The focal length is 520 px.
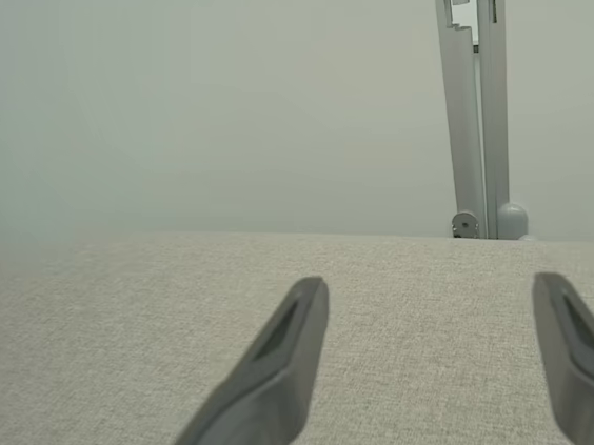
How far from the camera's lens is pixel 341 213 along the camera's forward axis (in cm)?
75.5

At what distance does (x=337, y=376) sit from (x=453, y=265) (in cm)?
12.5

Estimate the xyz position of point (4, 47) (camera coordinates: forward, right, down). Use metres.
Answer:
(0.889, -0.430, -0.261)

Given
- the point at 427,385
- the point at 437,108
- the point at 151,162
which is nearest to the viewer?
the point at 427,385

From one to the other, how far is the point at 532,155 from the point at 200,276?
16.79 inches

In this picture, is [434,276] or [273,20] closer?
[434,276]

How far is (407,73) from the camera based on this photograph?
2.020 ft

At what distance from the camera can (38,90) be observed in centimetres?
90.2

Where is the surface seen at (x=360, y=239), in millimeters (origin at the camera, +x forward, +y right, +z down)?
(405, 50, 13)

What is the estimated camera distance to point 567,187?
0.597m

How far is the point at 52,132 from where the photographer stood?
93.7 cm

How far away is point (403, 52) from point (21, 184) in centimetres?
75.6

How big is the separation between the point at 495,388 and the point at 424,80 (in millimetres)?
461

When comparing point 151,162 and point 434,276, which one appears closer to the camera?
point 434,276

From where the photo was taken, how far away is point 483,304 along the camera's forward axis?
0.939 ft

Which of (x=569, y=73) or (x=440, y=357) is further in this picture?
(x=569, y=73)

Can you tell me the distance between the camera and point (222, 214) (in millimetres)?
860

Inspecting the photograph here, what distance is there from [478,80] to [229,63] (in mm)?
327

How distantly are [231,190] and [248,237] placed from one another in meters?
0.385

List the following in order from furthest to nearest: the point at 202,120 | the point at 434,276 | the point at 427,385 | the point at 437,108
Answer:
the point at 202,120, the point at 437,108, the point at 434,276, the point at 427,385

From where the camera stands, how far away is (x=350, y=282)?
1.120 ft

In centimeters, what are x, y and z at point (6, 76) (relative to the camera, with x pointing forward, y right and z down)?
(91.6, -44.0, -22.5)

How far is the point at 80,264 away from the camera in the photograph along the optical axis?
1.528ft
